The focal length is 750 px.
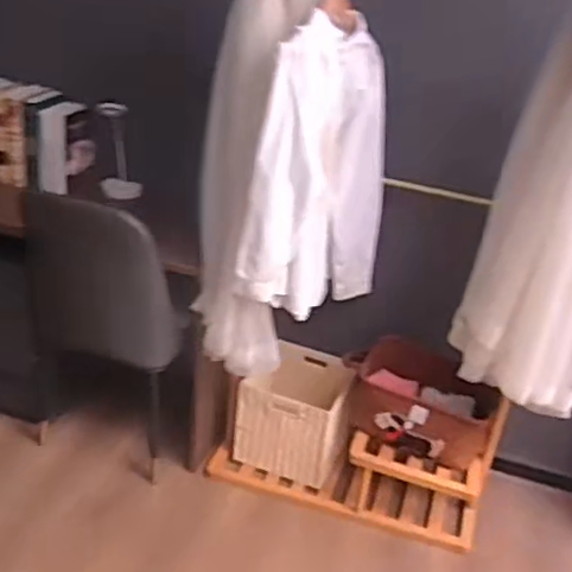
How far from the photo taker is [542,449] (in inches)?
82.50

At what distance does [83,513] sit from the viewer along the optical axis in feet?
6.712

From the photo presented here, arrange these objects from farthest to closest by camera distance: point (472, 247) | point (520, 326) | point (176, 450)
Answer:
point (176, 450) → point (472, 247) → point (520, 326)

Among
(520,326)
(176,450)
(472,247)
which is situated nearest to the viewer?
(520,326)

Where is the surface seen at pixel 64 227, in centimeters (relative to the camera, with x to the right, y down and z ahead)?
(-57.5, -15.2, 198.5)

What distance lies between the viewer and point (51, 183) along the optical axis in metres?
2.283

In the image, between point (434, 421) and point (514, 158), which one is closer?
point (514, 158)

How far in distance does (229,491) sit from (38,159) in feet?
3.719

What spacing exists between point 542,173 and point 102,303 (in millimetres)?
1175

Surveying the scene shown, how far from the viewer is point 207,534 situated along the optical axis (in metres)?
1.999

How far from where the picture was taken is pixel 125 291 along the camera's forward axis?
200.8 cm

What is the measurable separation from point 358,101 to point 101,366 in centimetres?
103.2

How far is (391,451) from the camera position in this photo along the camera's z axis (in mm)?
2081

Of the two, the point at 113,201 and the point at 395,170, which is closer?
the point at 395,170

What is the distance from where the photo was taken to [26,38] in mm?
2349

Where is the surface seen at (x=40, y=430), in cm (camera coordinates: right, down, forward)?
(-75.1, 44.3, 233.0)

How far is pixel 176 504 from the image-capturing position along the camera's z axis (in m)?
2.091

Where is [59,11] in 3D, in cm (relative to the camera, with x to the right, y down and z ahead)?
(-67.7, -82.3, 230.4)

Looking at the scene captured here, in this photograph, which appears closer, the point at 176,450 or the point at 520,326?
the point at 520,326

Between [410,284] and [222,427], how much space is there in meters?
0.697

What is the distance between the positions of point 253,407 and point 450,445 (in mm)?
571

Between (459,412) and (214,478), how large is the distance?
0.746m

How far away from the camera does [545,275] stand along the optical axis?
1709 millimetres
